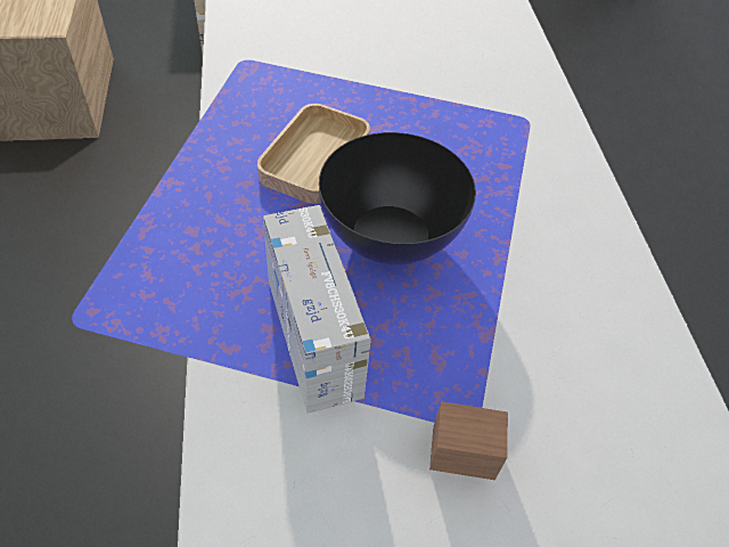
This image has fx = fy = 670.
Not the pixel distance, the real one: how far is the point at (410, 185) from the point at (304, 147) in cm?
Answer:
16
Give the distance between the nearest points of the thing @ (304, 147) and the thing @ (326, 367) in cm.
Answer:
10
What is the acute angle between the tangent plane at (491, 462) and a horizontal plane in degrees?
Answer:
90
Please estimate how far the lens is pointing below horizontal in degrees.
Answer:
52
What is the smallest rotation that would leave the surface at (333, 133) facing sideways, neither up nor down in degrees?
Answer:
90
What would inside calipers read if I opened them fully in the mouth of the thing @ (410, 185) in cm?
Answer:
16
